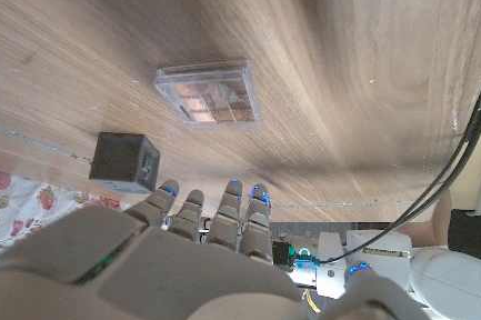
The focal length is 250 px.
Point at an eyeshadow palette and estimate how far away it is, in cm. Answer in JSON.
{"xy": [207, 92], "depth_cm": 19.1}
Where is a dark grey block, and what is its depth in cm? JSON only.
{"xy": [127, 160], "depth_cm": 27.5}
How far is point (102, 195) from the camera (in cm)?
61.9
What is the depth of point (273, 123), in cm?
23.9
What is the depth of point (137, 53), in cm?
16.9
